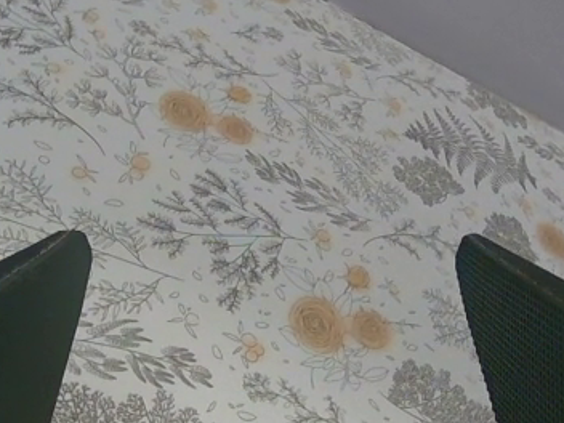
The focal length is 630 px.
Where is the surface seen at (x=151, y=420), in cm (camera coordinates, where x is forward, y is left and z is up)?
(33.0, 6.7, -10.8)

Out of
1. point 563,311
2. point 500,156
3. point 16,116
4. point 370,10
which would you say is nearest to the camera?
point 563,311

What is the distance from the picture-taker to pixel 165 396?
0.34 meters

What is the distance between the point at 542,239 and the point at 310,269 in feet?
0.85

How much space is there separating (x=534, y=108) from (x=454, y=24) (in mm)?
148

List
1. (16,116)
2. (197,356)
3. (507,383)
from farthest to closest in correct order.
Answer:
(16,116) > (197,356) > (507,383)

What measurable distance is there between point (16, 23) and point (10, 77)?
54 mm

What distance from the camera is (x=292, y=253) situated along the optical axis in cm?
43.4

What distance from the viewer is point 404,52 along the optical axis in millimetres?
652

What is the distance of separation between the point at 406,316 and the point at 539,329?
34.9cm

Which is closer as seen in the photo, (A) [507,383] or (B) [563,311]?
(B) [563,311]

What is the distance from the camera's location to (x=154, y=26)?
499 mm

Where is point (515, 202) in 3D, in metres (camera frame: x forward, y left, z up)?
(0.589, -0.218, 0.009)

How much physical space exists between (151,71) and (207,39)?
0.07m

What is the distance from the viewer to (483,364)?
0.14 metres

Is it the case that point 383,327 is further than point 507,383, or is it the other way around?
point 383,327

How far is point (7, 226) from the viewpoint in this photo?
35.1 cm

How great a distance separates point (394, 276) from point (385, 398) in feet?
0.31

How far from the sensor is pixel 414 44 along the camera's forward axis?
2.287ft

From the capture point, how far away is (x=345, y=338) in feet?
1.36

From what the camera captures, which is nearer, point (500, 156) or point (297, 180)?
point (297, 180)

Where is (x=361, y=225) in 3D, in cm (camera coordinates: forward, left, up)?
(47.9, -6.0, -1.0)

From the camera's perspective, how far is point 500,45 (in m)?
0.68
